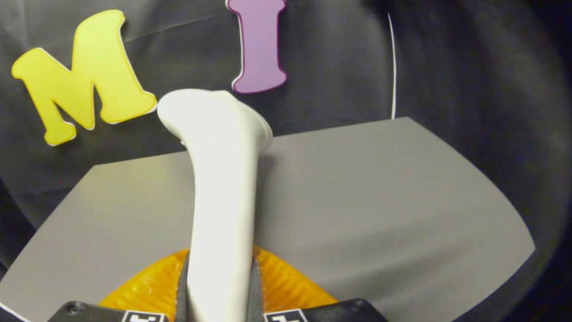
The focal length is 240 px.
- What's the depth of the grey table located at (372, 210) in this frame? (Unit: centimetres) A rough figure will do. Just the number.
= 19
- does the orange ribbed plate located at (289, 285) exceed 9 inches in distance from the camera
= No
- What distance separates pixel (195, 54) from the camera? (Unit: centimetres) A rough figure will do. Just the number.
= 47
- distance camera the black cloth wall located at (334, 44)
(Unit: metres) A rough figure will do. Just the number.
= 0.53
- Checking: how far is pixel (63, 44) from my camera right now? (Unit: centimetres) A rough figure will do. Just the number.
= 33
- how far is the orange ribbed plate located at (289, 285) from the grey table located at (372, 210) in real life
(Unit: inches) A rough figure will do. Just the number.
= 5
